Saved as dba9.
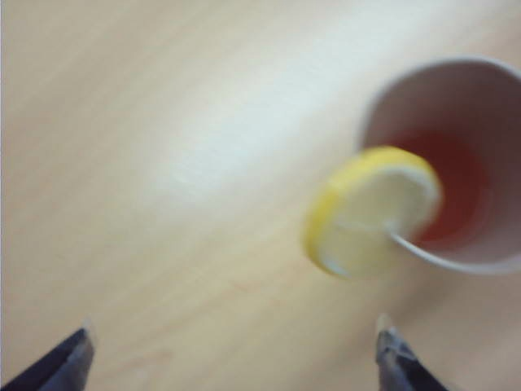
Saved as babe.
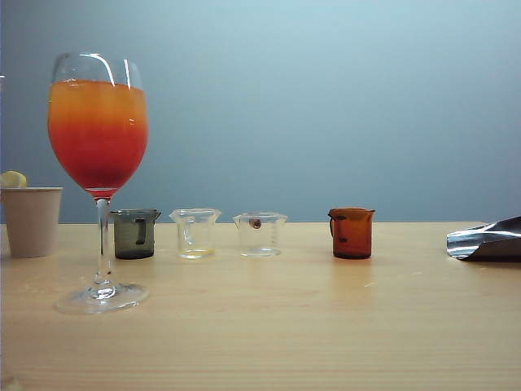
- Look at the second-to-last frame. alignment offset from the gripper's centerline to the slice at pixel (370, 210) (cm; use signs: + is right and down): (+4, -2)
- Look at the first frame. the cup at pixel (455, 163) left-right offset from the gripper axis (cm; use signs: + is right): +11
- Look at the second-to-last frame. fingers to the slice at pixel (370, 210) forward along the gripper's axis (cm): 4
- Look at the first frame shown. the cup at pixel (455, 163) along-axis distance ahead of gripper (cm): 11
